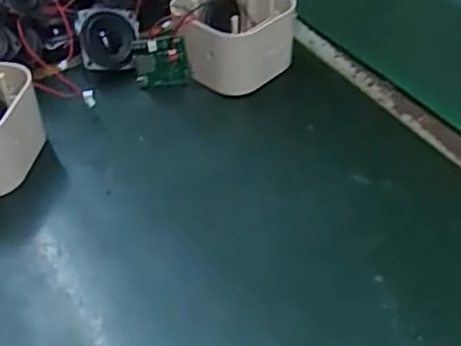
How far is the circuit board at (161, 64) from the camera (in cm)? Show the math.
Endpoints: (133, 61), (188, 61)
True size: about 4.6 cm
Size in pixels = 188 - 133 = 55 px
Focal length: about 640 px
Distance from the camera = focal length * true size / size in pixels = 640 * 4.6 / 55 = 53.5 cm
